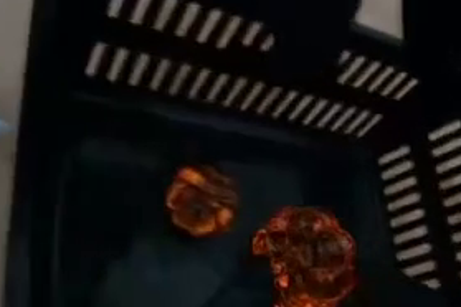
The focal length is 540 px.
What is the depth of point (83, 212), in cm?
16.0
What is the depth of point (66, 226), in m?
0.156
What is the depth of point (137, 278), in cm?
16.0
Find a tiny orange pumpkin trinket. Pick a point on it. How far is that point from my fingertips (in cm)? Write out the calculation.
Where the fingertips would meet: pixel (323, 283), depth ≈ 11.0 cm
Tiny orange pumpkin trinket: pixel (200, 193), depth ≈ 16.9 cm
Forward = object depth − fingertip depth = 16.9 − 11.0 = 5.9 cm
Right of the fingertips ≈ -3.3 cm
Down from the fingertips ≈ -1.8 cm
Distance = √(forward² + right² + down²) = √(5.9² + (-3.3)² + (-1.8)²) = 7.0 cm
